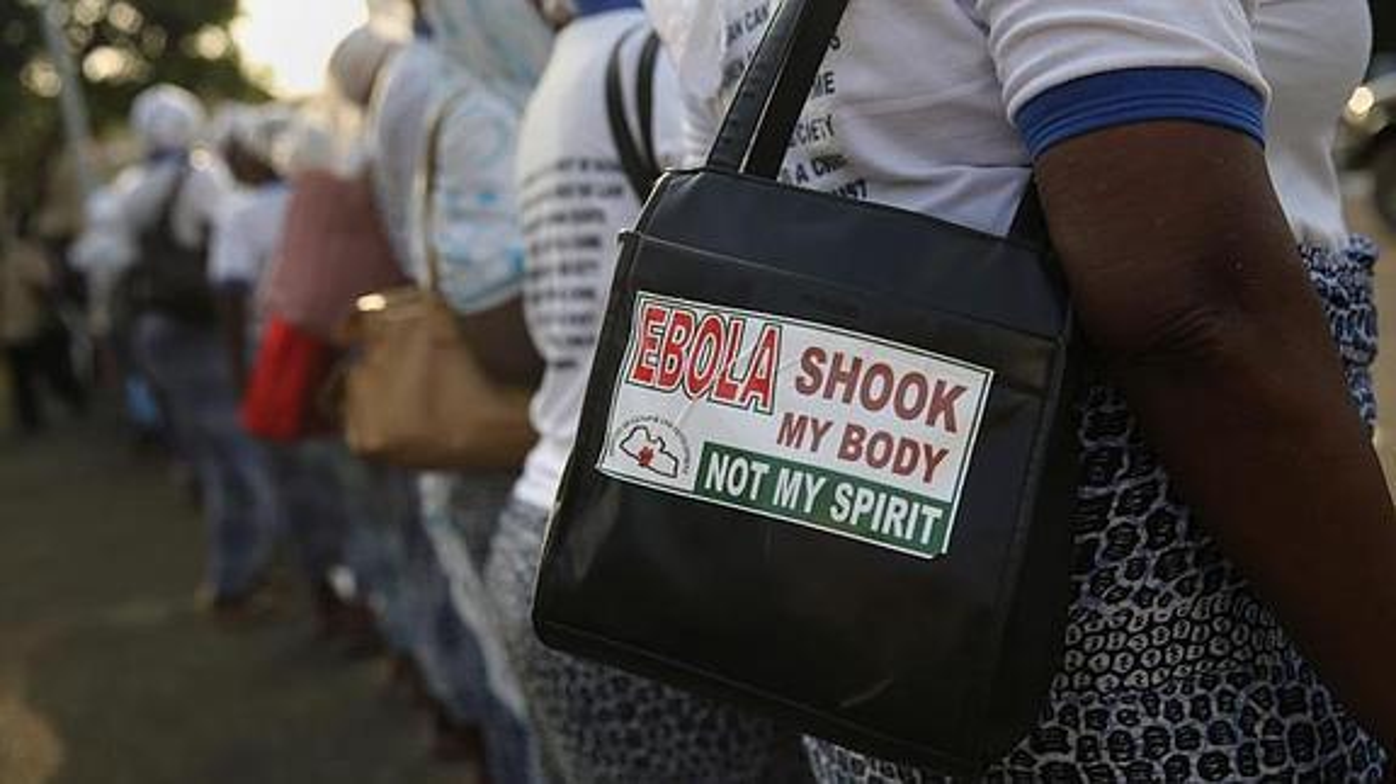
### How far would I have to move to get from the white t-shirt near (x=579, y=219) to the tan handbag near (x=428, y=379) in a straight line? (in feet) Round it.
Roughly 2 feet.

